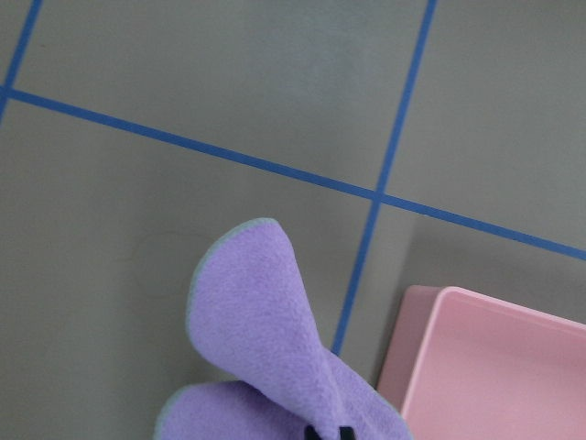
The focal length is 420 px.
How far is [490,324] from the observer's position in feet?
1.480

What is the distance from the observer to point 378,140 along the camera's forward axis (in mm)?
450

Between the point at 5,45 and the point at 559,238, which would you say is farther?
the point at 559,238

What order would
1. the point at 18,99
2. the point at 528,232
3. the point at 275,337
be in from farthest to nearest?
the point at 528,232, the point at 18,99, the point at 275,337

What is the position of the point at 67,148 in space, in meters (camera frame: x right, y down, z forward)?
(-0.229, -0.071, 0.428)

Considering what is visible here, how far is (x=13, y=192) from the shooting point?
423 mm

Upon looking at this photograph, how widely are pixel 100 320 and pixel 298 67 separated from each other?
0.330 metres

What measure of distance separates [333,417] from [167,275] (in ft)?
0.959

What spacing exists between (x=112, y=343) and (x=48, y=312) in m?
0.071

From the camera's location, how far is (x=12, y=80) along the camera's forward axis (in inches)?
16.73

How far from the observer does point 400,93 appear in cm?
45.3

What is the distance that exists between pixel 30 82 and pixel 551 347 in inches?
24.03

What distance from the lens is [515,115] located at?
1.514ft

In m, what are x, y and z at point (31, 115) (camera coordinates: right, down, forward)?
(-0.265, -0.104, 0.426)

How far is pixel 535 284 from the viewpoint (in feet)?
1.503

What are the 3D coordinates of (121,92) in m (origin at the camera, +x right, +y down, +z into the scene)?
(-0.177, -0.129, 0.432)

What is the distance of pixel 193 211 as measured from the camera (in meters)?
0.435

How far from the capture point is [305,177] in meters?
0.443

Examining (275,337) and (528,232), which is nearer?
(275,337)

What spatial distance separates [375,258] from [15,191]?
1.225 feet

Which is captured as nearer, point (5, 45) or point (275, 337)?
point (275, 337)

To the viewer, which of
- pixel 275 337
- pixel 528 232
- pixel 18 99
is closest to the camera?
pixel 275 337

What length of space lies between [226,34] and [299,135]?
0.129 metres
